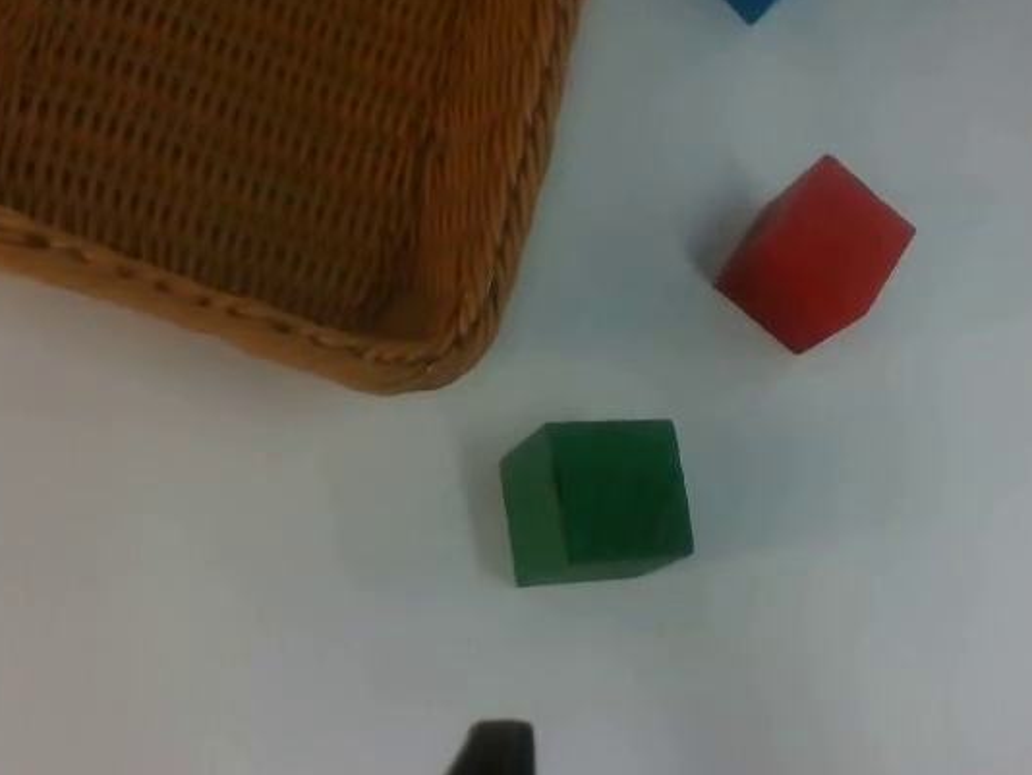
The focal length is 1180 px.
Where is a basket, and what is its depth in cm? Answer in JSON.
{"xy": [296, 172], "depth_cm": 42.0}
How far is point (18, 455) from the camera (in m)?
0.37
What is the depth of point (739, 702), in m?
0.45
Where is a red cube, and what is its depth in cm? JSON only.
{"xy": [806, 273], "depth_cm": 45.6}
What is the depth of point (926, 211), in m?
0.55
